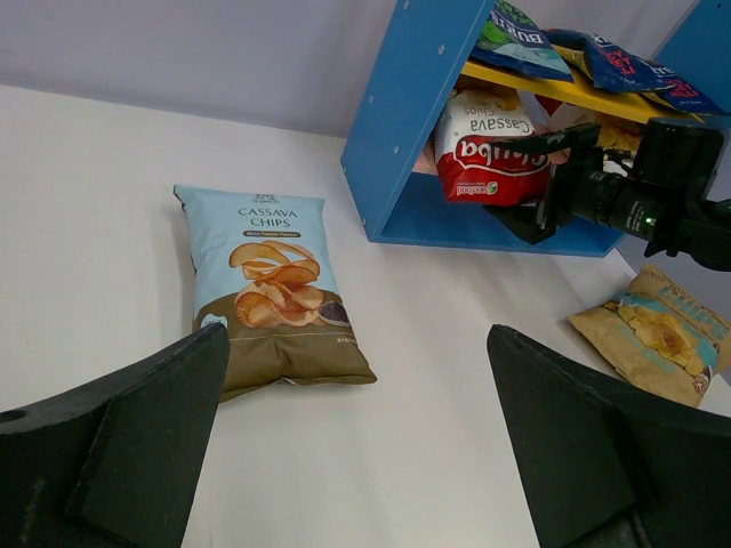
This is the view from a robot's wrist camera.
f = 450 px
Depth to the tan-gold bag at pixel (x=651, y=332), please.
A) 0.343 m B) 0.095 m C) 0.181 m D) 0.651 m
D
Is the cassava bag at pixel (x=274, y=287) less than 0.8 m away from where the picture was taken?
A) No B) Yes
B
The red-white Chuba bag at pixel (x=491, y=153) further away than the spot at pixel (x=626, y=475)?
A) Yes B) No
A
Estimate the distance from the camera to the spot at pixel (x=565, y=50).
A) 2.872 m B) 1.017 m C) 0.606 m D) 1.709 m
C
